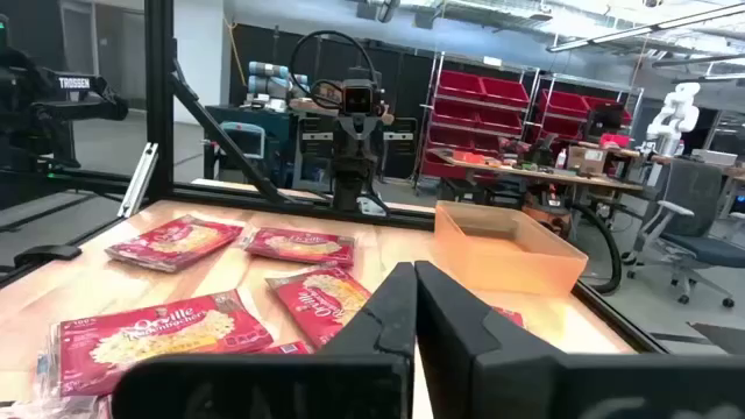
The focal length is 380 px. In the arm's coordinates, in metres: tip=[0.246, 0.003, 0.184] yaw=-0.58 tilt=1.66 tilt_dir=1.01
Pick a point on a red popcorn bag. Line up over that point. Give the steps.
Red popcorn bag: at (205, 325)
Spot straight below the gripper: below the picture
Error right in the picture ≈ -0.155 m
Error up in the picture ≈ 0.222 m
Picture right, in the arm's axes = (cos(yaw), sin(yaw)) = (cos(-0.58), sin(-0.58)) = (0.836, -0.548)
Picture up, in the arm's axes = (-sin(yaw), cos(yaw)) = (0.548, 0.836)
Move = error right × picture right + error up × picture up = -0.155 × (0.836, -0.548) + 0.222 × (0.548, 0.836) = (-0.008, 0.271) m
New position = tip + move = (0.246, 0.003) + (-0.008, 0.271) = (0.238, 0.274) m
Length of the move = √((-0.008)² + 0.271²) = 0.271 m
Lined up before the move (within 0.02 m)? 0.271 ≥ 0.02, so no
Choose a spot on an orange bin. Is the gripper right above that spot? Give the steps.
Orange bin: at (503, 255)
Spot straight below the gripper: below the picture
Error right in the picture ≈ 0.185 m
Error up in the picture ≈ 0.385 m
Picture right, in the arm's axes = (cos(yaw), sin(yaw)) = (cos(-0.58), sin(-0.58)) = (0.836, -0.548)
Picture up, in the arm's axes = (-sin(yaw), cos(yaw)) = (0.548, 0.836)
Move = error right × picture right + error up × picture up = 0.185 × (0.836, -0.548) + 0.385 × (0.548, 0.836) = (0.366, 0.220) m
New position = tip + move = (0.246, 0.003) + (0.366, 0.220) = (0.612, 0.223) m
Length of the move = √(0.366² + 0.220²) = 0.427 m
Lined up (within 0.02 m)? 0.427 ≥ 0.02, so no
